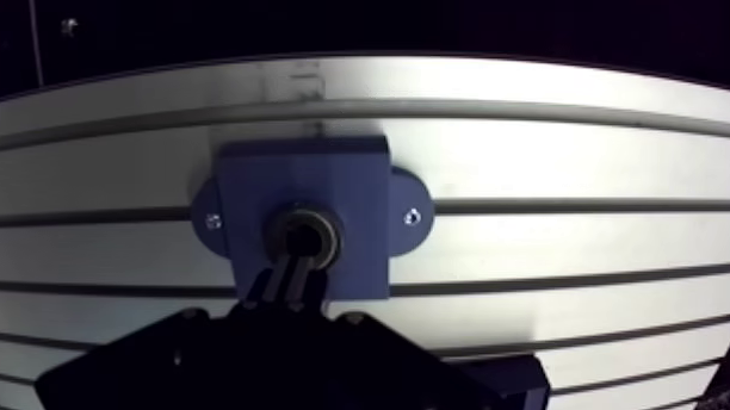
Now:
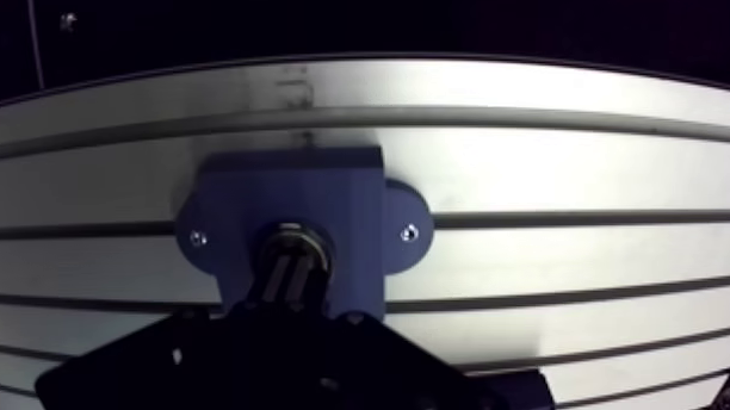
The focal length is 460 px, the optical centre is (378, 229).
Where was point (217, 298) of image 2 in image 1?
[231, 282]
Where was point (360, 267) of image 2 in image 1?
[367, 247]
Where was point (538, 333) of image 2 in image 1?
[533, 317]
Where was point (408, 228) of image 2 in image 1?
[411, 212]
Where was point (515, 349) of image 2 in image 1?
[511, 333]
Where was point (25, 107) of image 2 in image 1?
[48, 97]
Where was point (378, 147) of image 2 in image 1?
[384, 136]
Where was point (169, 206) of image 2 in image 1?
[186, 192]
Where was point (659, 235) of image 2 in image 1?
[645, 223]
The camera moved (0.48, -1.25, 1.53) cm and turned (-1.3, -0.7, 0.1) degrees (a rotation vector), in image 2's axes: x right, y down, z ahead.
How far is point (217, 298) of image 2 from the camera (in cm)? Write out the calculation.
Match in image 1: (231, 282)
Lens distortion: too large to triangulate
Depth ≈ 23.0 cm
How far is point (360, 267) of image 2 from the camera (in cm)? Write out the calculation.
Match in image 1: (367, 247)
Lens distortion: small
With the camera's turn undone = (367, 247) rotated by (1.3, 0.7, -0.1) degrees = (373, 237)
Disparity in y = 237 − 267 = -30 px
Pixels from centre = 237 − 229 = 8 px
Depth = (focal length × move down − pixels from centre × move ahead) / disparity = (460 × (-1.25) − 8 × 1.53) / (-30) = (-575 − 12.24) / (-30) = -587.24 / (-30) = 19.6 cm
